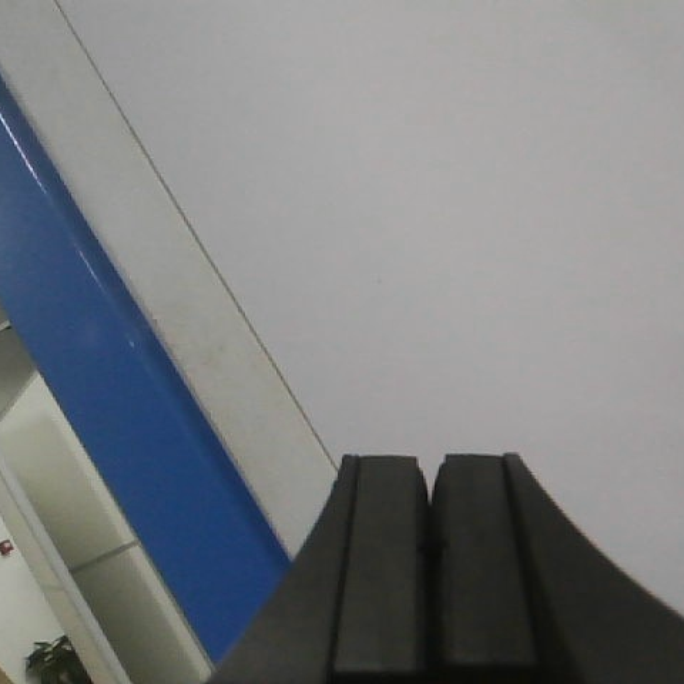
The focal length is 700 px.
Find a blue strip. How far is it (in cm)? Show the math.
Pixel: (157, 452)
Opposite edges: (45, 376), (143, 318)
Size in the image = √((143 - 45)² + (376 - 318)²) = 114 px
Real size ≈ 4.6 cm
Distance from the camera = focal length × real size / size in the image = 700 × 4.6 / 114 = 28.2 cm
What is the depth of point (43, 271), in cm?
29.2
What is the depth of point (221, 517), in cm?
27.4
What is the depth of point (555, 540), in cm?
8.6
